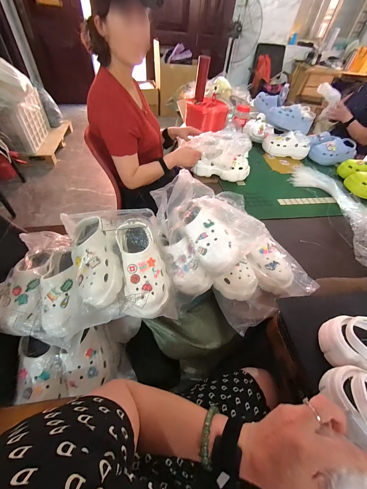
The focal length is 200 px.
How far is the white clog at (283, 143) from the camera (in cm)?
114.7
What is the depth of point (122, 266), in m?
0.492
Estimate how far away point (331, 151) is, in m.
1.099
